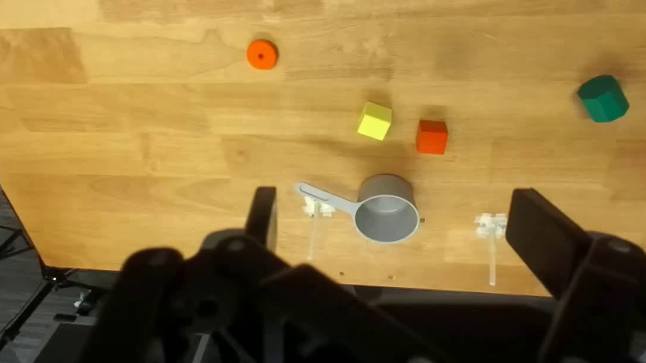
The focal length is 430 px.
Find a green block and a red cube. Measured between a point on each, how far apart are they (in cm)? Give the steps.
Green block: pixel (603, 98), depth ≈ 46.8 cm
Red cube: pixel (431, 138), depth ≈ 52.9 cm
Difference in the image plane ≈ 17.2 cm
Depth difference = 52.9 - 46.8 = 6.1 cm
Total distance = √(difference in the image plane² + depth difference²) = √(17.2² + 6.1²) = 18.2 cm
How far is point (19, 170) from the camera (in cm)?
68.6
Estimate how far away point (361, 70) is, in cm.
52.5
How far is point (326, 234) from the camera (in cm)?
68.0
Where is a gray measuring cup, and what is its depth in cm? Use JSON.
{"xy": [387, 216], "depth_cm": 62.3}
